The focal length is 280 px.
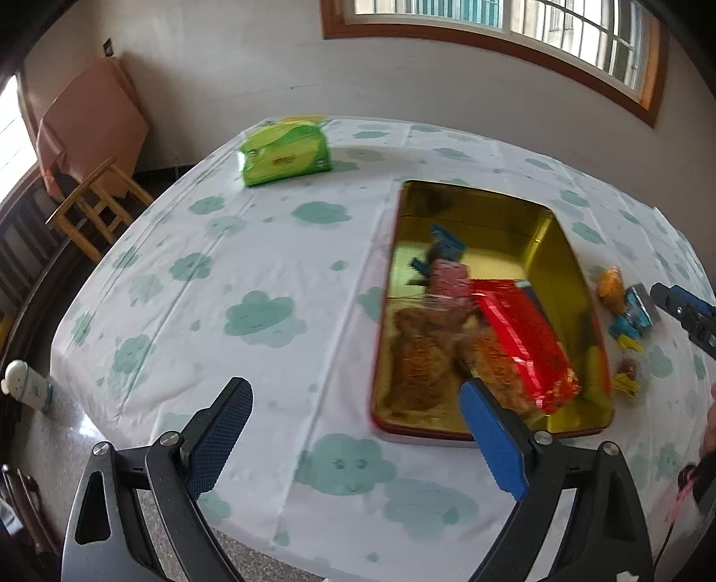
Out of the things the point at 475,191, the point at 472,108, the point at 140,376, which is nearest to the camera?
the point at 140,376

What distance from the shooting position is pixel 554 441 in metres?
0.061

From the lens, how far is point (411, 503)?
0.475ft

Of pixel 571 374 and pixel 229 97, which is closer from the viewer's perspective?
pixel 571 374

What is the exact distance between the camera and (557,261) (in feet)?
0.742

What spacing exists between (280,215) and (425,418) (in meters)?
0.273

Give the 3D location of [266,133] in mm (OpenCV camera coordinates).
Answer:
(-134, -254, 338)

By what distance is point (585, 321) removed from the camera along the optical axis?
174 millimetres

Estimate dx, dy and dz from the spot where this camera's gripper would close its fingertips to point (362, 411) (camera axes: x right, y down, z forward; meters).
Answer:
(0.005, 0.041, 0.055)

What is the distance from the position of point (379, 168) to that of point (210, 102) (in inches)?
60.62

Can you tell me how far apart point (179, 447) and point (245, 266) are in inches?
9.12

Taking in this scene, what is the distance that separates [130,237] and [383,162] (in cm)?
42.9

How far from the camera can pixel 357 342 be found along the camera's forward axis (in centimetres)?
21.7

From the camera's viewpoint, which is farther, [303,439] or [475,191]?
[475,191]

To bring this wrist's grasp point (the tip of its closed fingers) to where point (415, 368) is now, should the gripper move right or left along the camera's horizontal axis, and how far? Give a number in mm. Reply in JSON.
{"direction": "right", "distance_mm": 39}

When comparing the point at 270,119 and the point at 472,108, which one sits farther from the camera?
the point at 472,108

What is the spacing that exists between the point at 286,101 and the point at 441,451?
4.933 feet

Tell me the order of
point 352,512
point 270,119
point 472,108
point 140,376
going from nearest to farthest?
point 352,512
point 140,376
point 270,119
point 472,108

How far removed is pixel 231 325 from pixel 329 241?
131 millimetres

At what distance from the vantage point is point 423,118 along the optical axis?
989mm

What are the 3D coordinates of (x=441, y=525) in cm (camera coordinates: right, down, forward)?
(5.6, 14.7, 13.3)

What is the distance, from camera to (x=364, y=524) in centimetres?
13.8

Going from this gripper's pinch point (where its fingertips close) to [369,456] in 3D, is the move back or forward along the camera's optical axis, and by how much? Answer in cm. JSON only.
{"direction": "forward", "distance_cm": 3.6}

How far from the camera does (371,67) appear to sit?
858mm

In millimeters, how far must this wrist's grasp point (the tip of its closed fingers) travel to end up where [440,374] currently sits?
68

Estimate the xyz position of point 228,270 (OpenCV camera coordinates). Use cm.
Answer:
(-13.4, -3.6, 26.9)

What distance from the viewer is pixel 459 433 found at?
0.129 m
